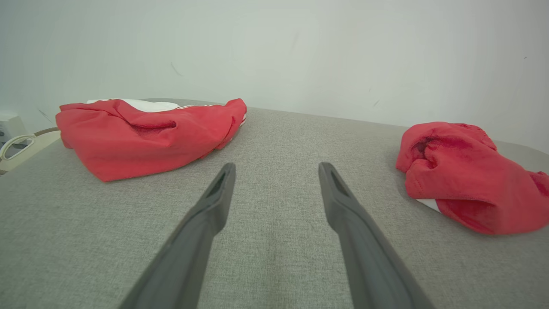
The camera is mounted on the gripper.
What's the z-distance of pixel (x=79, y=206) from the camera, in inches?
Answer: 7.2 in or so.
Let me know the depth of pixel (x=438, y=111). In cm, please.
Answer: The camera is 59.2 cm from pixel (x=438, y=111).
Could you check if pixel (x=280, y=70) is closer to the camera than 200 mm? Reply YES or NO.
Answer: NO
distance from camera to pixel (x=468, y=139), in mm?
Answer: 208 mm.
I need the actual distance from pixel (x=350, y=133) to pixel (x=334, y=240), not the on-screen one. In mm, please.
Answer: roughly 217 mm
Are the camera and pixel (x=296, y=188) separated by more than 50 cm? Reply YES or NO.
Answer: NO
